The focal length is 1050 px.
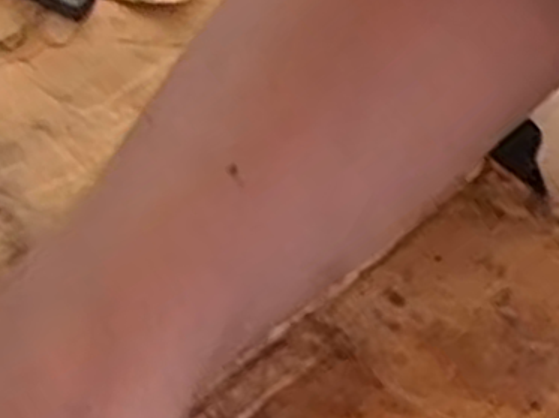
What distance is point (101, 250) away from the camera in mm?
214

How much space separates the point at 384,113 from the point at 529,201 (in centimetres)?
8.5

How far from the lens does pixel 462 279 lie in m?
0.298

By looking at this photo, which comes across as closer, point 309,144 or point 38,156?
point 309,144

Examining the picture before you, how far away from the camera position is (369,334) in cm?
28.5

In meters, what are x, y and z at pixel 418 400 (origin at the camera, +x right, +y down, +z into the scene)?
(0.035, 0.049, 0.279)

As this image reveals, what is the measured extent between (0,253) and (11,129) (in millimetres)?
51

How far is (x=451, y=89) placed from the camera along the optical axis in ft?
0.861

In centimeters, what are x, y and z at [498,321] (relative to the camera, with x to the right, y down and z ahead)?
(5.9, 3.0, 29.7)

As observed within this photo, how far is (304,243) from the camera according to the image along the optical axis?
0.240 metres

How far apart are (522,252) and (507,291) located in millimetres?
15

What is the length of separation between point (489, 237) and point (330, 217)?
78 mm

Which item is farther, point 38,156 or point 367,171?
point 38,156

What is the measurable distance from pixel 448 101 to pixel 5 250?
0.401ft

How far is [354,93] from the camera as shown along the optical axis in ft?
0.803

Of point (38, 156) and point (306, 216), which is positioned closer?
point (306, 216)

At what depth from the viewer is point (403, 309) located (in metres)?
0.289

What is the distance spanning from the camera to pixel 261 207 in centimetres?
22.9

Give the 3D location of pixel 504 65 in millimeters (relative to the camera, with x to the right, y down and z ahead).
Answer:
(58, -37, 274)

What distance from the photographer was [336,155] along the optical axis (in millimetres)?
243
